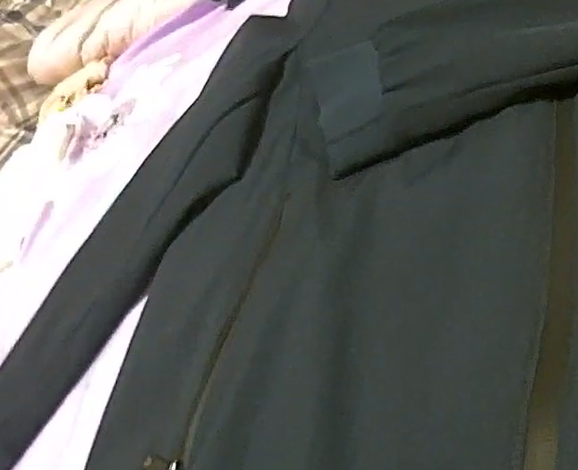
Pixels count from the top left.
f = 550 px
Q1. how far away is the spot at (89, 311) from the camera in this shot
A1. It's 378 mm away.

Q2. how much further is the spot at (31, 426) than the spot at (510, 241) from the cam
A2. My estimate is 164 mm.

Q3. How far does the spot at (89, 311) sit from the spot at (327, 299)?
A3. Roughly 213 mm in a straight line.

